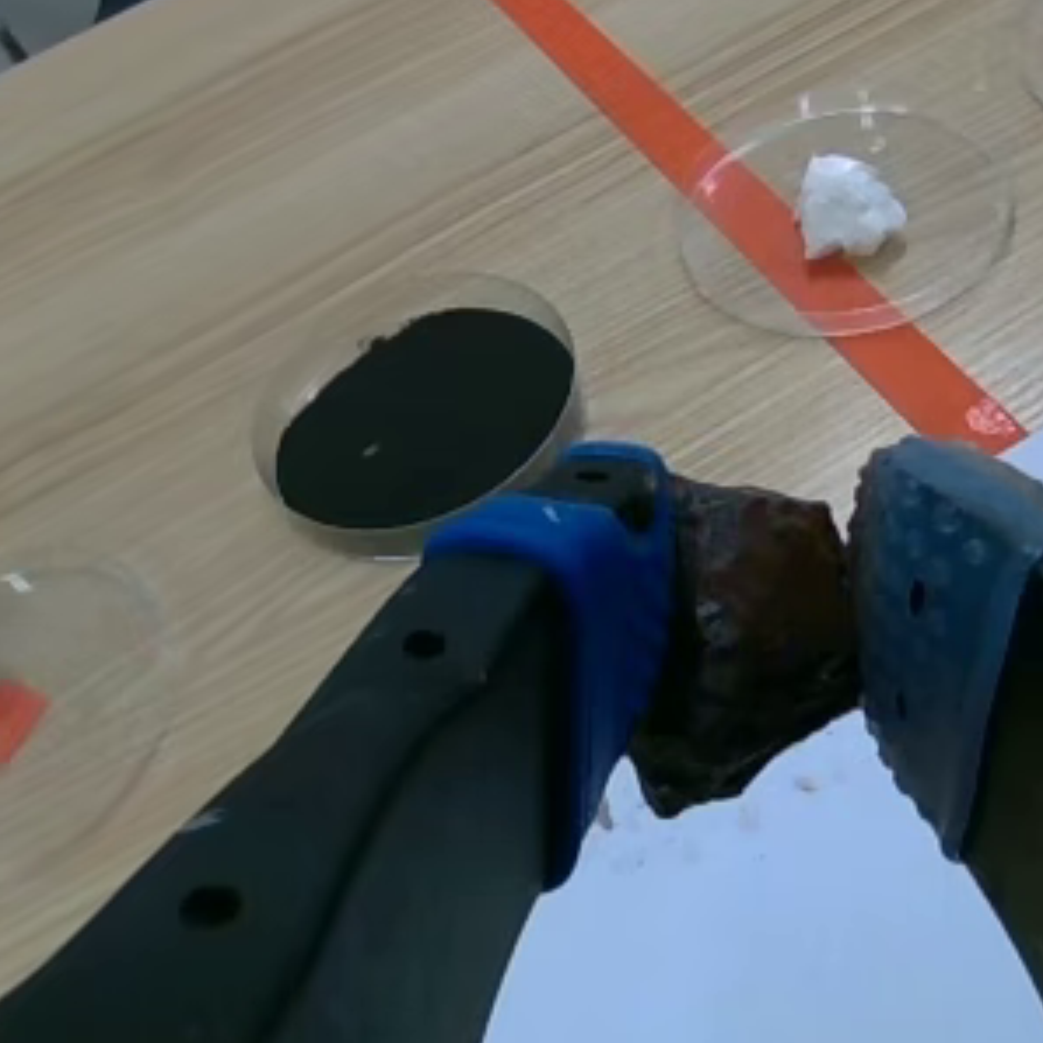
Prompt: Estimate the rough dark brown mineral @ (761, 659)'s real width, not how big it looks in the image. Tell me briefly.
Response: Just about 2.1 cm.

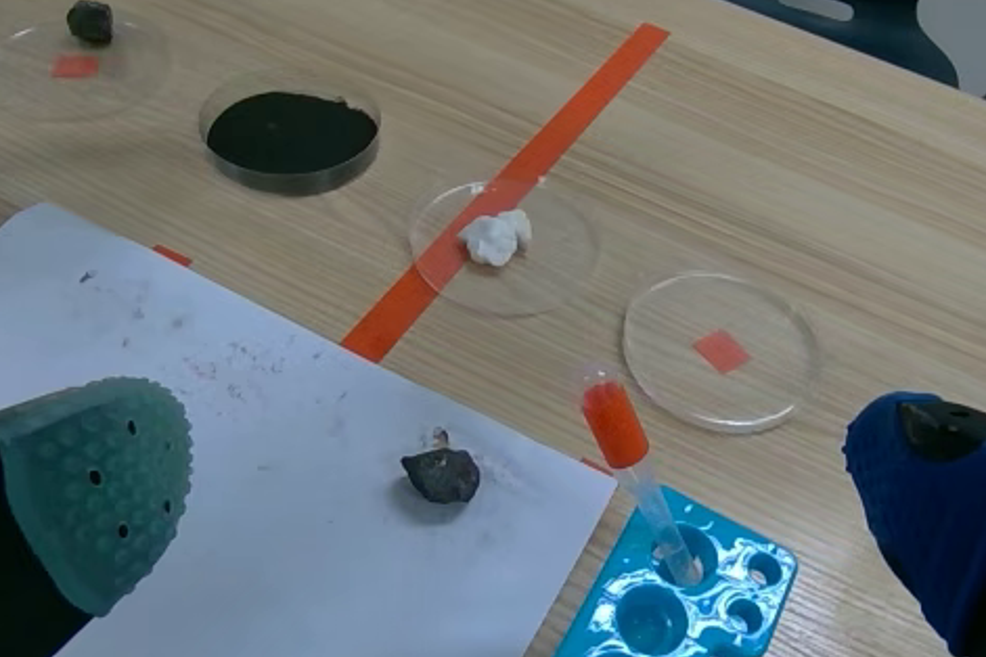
Prompt: Estimate the small dark stone @ (442, 476)'s real width, not how big it looks in the image. Tell me briefly.
Response: Just about 2.6 cm.

